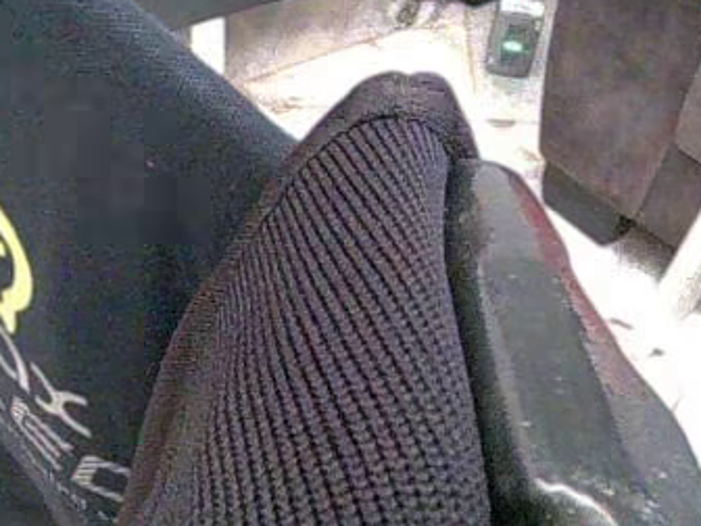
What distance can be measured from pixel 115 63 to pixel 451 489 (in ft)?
0.35

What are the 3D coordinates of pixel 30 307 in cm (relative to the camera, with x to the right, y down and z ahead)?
(-9.2, 1.3, 23.4)

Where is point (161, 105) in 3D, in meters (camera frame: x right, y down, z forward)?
(-0.032, -0.027, 0.140)

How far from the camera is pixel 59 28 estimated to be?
5.63 inches

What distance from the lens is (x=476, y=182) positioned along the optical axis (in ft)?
0.28

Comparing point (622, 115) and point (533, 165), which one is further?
point (533, 165)

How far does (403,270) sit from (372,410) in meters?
0.01

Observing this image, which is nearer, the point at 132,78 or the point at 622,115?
the point at 132,78

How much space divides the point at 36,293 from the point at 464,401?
0.19 m

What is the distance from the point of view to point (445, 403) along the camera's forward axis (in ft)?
0.20

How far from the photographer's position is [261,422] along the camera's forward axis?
2.48 inches

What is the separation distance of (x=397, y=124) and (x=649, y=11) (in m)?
0.99

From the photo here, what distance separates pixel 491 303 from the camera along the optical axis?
0.07 meters

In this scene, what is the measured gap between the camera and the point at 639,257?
119.6 cm

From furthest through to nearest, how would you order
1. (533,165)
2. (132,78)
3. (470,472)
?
1. (533,165)
2. (132,78)
3. (470,472)

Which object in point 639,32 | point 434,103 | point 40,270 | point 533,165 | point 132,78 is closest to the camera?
point 434,103

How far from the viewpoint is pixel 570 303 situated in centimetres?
7.5

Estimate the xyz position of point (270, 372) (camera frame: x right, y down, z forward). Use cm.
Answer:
(-0.6, 0.8, 6.5)

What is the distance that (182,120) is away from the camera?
0.453 ft

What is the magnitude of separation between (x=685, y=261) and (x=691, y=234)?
0.061 ft

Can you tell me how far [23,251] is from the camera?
0.700ft

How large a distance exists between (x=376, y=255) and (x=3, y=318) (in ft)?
0.71

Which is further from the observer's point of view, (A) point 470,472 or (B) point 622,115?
(B) point 622,115
